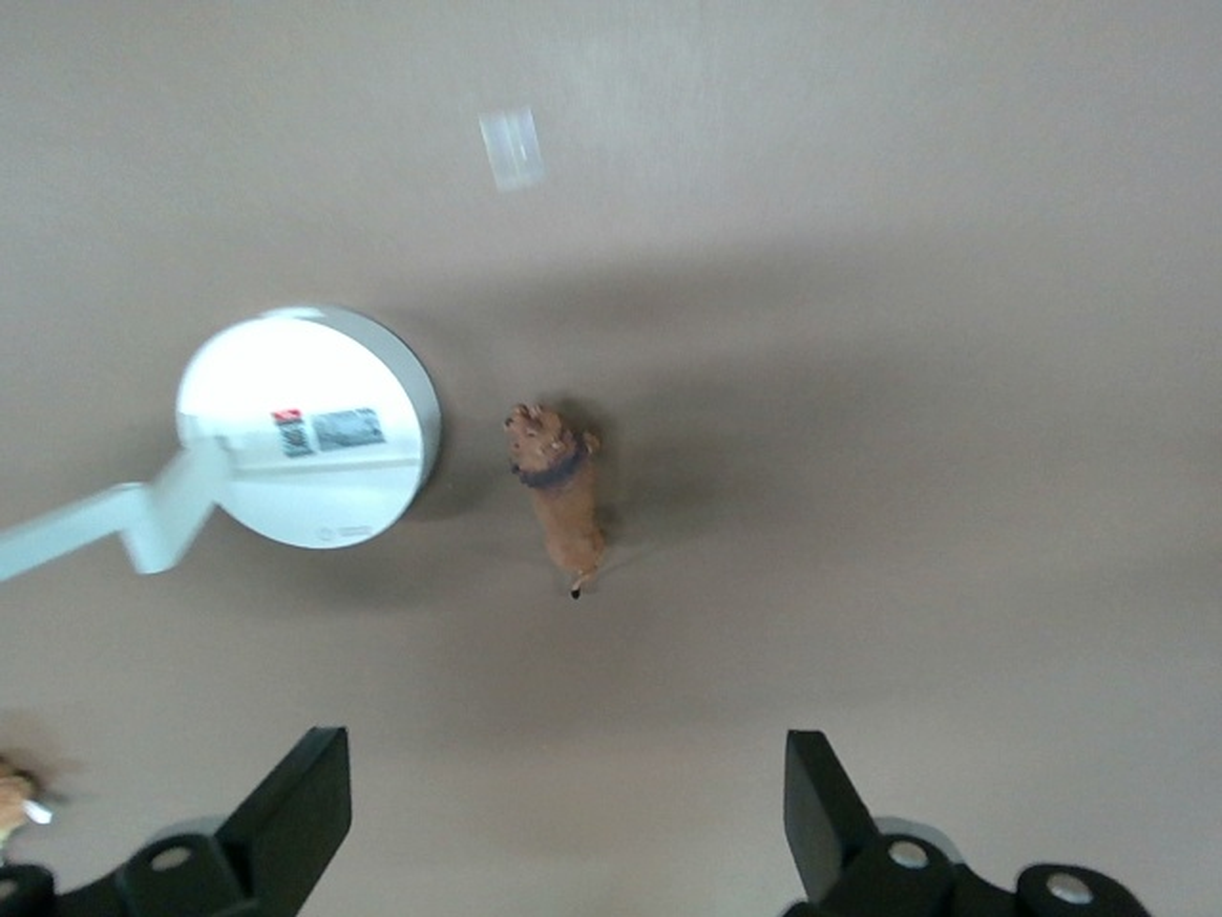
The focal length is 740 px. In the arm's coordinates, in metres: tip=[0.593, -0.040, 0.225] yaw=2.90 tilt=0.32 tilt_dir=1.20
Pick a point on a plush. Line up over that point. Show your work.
Plush: pixel (548, 453)
Going straight down, the gripper lands at: (613, 409)
Offset right in the image ≈ -0.024 m
Offset up in the image ≈ 0.006 m, ignoring height (the point only appears below the landing spot because of the viewpoint)
Image right, in the arm's axes = (cos(yaw), sin(yaw)) = (cos(2.90), sin(2.90)) = (-0.971, 0.239)
Image up, in the arm's axes = (-sin(yaw), cos(yaw)) = (-0.239, -0.971)
Move = offset right × image right + offset up × image up = -0.024 × (-0.971, 0.239) + 0.006 × (-0.239, -0.971) = (0.022, -0.012) m
New position = tip + move = (0.593, -0.040) + (0.022, -0.012) = (0.615, -0.052) m
Distance to move = √(0.022² + (-0.012)²) = 0.025 m
Lined up before the move (within 0.02 m)? 0.025 ≥ 0.02, so no
